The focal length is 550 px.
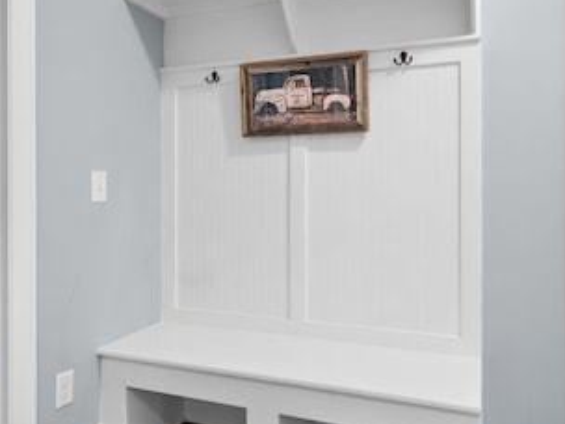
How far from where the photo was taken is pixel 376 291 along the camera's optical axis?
7.18 feet

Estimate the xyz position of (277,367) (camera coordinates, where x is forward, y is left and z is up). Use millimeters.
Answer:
(1947, 16, -537)

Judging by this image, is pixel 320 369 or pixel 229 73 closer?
pixel 320 369

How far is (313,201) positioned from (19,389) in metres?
1.25

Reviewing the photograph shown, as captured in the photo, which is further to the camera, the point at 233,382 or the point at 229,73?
the point at 229,73

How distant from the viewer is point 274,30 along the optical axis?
92.1 inches

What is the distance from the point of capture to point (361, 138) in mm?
2187

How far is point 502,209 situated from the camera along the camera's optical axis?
6.61 ft

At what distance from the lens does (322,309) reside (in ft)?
7.49

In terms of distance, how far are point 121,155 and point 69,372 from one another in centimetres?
86

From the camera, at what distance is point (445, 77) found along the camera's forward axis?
6.66ft

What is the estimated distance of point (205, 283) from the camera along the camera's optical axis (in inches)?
98.4

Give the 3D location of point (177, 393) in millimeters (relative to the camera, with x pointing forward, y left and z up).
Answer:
(2050, 384, -660)

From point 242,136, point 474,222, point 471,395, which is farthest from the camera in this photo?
point 242,136

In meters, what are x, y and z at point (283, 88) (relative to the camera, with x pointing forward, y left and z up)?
(2.26, 0.00, 0.51)

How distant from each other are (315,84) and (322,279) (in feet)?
2.60

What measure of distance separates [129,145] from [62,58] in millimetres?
471

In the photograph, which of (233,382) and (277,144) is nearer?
(233,382)

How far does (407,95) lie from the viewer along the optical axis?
6.88 feet

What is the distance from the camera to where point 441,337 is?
2.08 metres

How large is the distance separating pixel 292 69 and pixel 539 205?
42.2 inches

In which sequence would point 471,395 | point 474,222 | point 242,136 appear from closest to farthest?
point 471,395, point 474,222, point 242,136

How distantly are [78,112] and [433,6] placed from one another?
1398 mm
